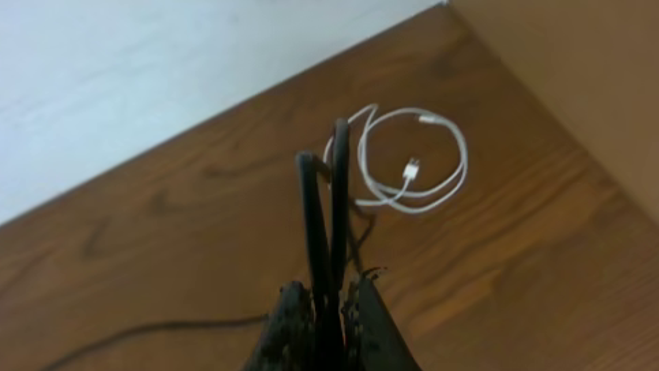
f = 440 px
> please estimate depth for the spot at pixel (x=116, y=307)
The spot at pixel (x=116, y=307) sits about 0.490m away.
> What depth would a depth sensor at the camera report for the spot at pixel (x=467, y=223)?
About 0.480m from the camera.
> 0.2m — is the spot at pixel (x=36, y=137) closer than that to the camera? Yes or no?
No
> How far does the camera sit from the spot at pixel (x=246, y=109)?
About 0.575m.
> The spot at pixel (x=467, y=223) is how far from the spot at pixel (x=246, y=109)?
About 0.307m, straight-line.
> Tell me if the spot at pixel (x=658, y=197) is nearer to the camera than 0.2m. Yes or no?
No
